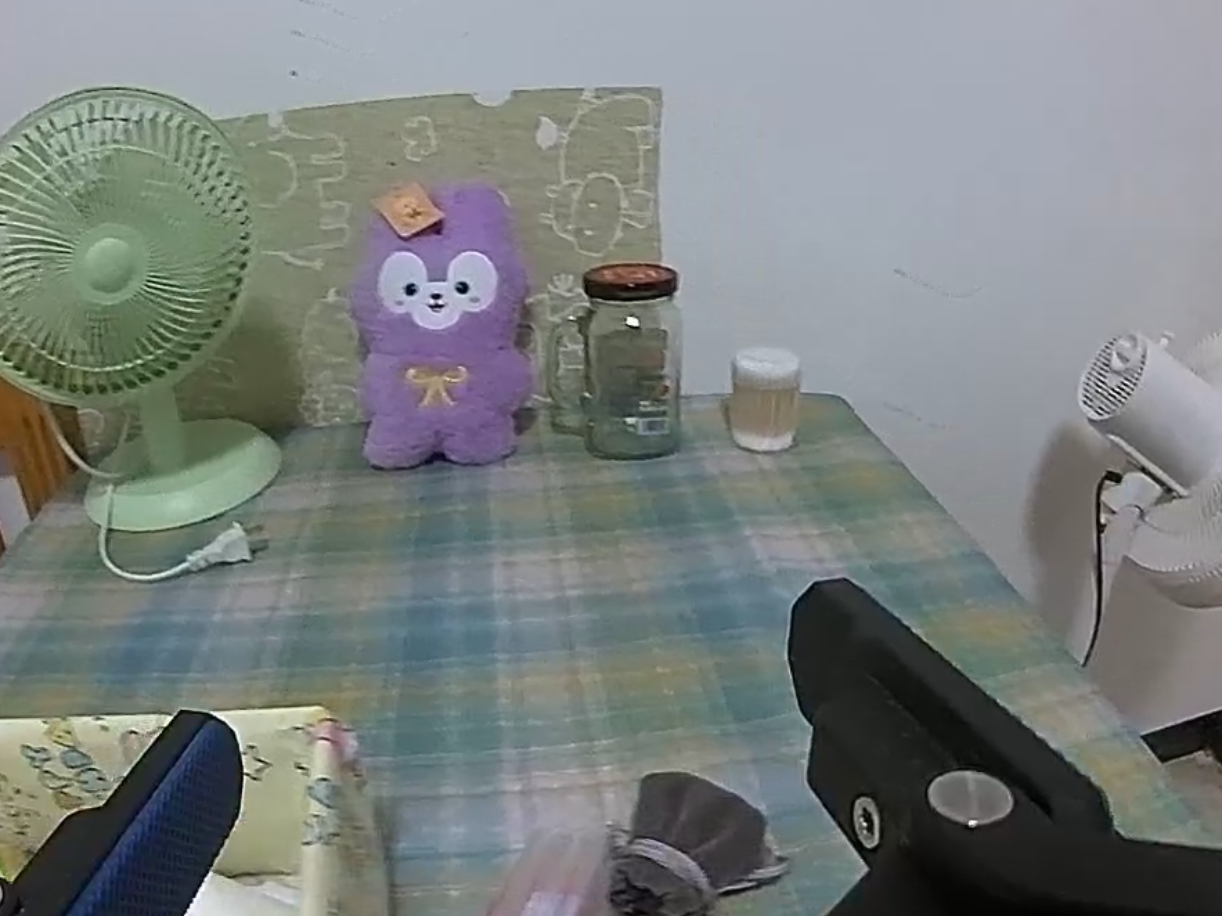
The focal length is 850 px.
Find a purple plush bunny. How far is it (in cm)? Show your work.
Pixel: (440, 341)
Opposite edges: (434, 221), (452, 463)
Size in the image = sqrt((452 - 434)^2 + (463 - 221)^2) = 243 px
Actual size: about 19.2 cm
Depth = focal length * actual size / size in the image = 850 * 19.2 / 243 = 67.2 cm
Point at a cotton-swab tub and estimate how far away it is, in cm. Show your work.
Pixel: (765, 400)
Opposite edges: (763, 347), (763, 453)
Size in the image = 453 - 347 = 106 px
Actual size: about 8.4 cm
Depth = focal length * actual size / size in the image = 850 * 8.4 / 106 = 67.4 cm
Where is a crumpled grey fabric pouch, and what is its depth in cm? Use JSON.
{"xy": [695, 844], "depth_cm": 28.9}
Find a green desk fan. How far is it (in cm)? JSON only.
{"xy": [110, 284], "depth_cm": 46.6}
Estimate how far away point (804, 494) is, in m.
0.605
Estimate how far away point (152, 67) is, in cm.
59.0
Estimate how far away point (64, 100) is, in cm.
41.7
